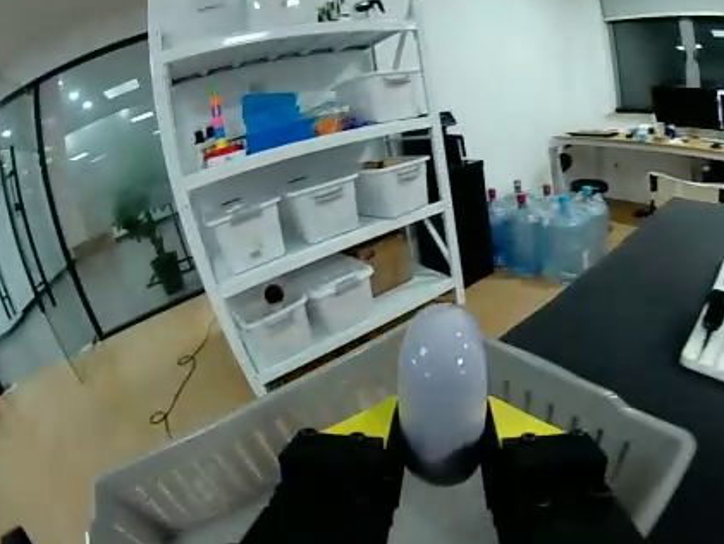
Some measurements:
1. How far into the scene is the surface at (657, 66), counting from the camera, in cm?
approximately 193 cm
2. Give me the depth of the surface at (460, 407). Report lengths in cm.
approximately 8 cm
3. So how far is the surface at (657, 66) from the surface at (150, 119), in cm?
approximately 403 cm
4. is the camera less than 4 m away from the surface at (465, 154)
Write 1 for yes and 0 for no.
1
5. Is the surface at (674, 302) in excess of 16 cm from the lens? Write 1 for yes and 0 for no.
1
